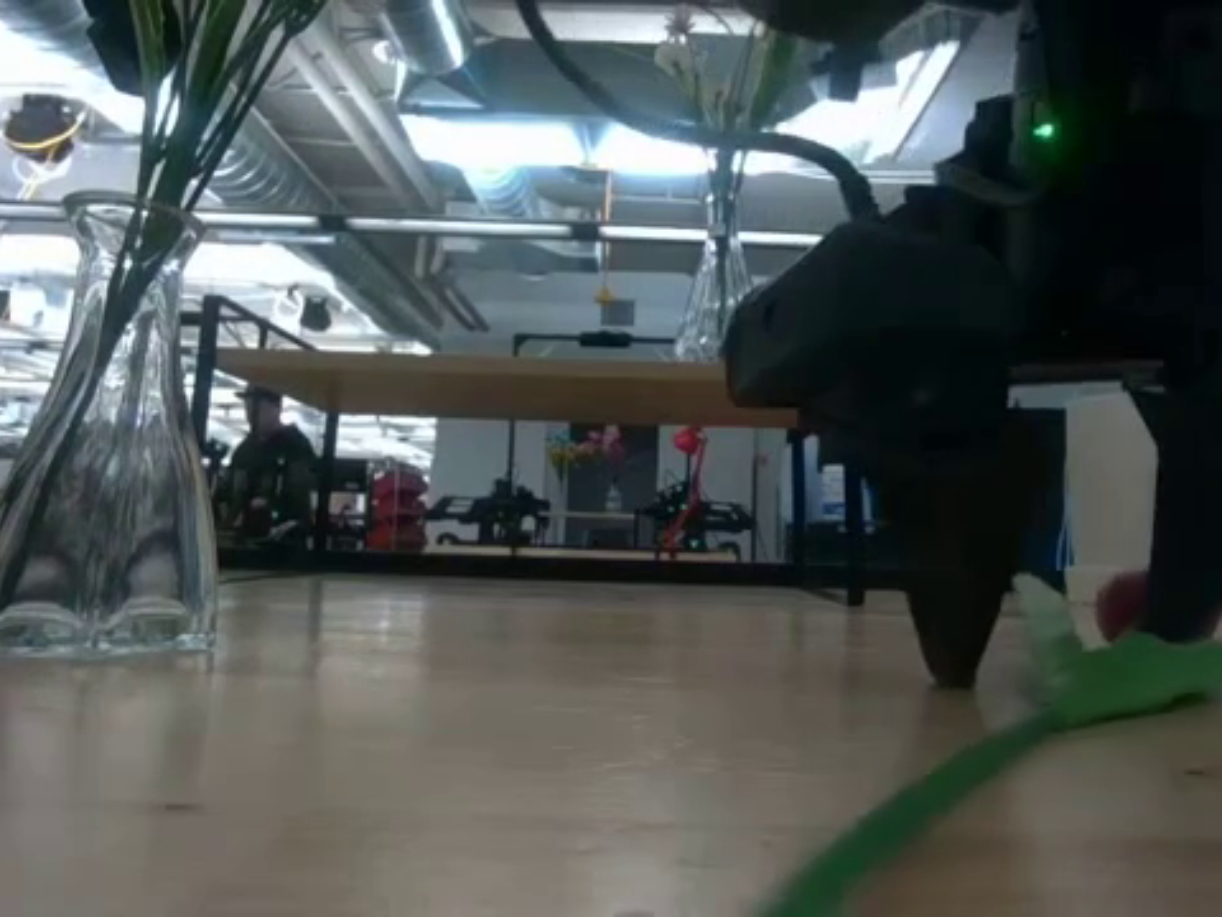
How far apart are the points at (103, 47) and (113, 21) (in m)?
0.02
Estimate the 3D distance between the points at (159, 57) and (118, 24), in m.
0.02
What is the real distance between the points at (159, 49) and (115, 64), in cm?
3.2
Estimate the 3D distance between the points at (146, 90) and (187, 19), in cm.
5.6
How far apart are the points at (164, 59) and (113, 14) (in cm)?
3.1
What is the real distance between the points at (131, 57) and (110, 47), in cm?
0.9
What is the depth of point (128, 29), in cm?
44.4
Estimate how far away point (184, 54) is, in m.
0.47
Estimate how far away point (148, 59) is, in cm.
45.8
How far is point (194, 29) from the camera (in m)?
0.47
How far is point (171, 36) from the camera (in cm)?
47.3
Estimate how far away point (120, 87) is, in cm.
44.5
